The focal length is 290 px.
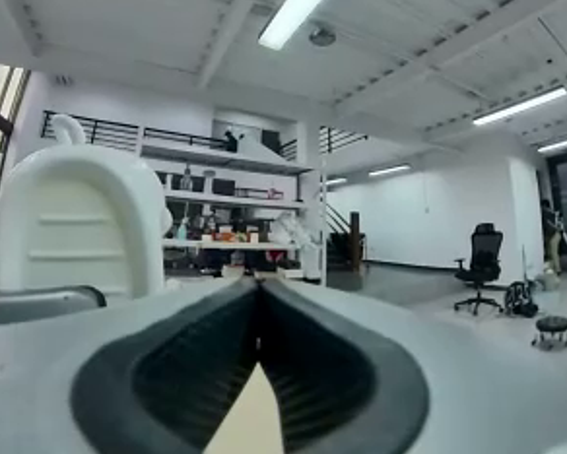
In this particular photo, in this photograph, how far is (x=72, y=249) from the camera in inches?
4.70

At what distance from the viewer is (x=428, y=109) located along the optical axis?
3743mm

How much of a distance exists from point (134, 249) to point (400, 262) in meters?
6.409

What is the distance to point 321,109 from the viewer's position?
3600mm

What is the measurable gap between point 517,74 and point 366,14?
2241 mm

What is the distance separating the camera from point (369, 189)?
250.76 inches

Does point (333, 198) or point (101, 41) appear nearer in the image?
point (101, 41)

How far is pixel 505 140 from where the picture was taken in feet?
13.565

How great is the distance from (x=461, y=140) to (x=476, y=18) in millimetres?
3283

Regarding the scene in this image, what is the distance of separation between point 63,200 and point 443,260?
603.6 centimetres

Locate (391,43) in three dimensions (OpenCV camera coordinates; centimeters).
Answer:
(105.5, -164.0, 227.2)

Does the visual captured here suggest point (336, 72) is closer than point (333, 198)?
Yes

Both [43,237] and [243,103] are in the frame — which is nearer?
[43,237]

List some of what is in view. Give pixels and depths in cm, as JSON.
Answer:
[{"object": "soap dish", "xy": [80, 212], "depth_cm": 12.2}]

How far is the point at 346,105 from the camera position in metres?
3.491

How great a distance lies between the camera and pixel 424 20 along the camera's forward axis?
189.7 cm

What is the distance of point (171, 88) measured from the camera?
2.777 metres

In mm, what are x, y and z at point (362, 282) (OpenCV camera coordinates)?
(1376, 1004, 5297)
